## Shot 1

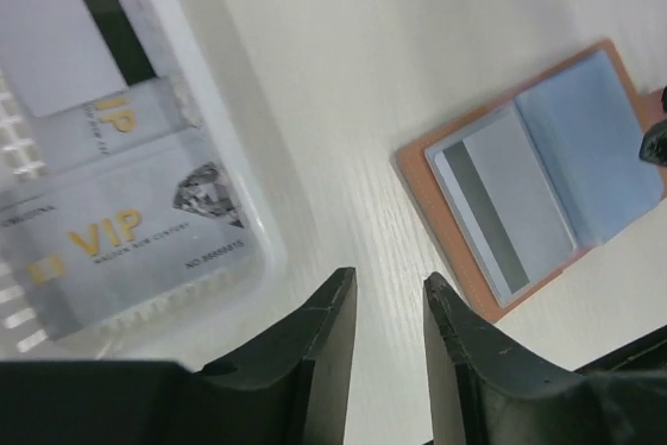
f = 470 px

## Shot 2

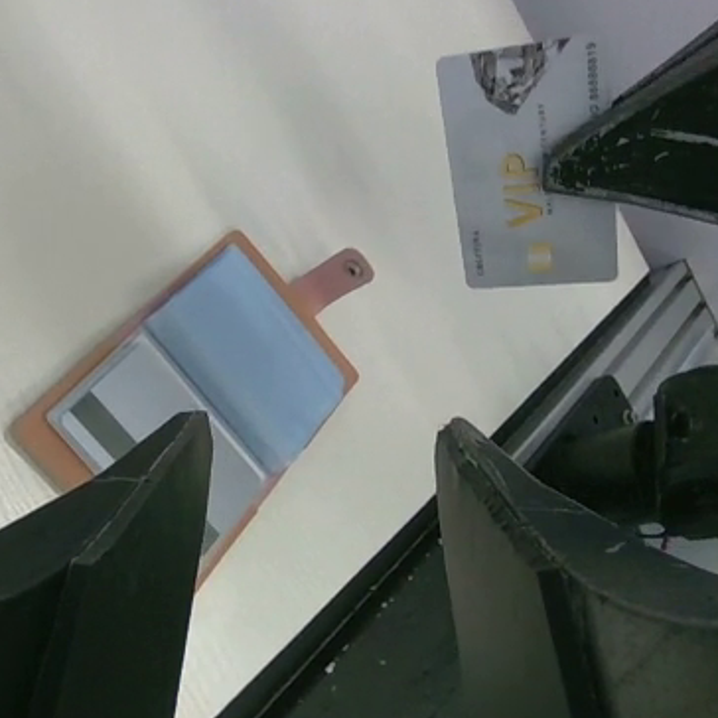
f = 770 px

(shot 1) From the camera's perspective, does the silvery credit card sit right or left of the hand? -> Left
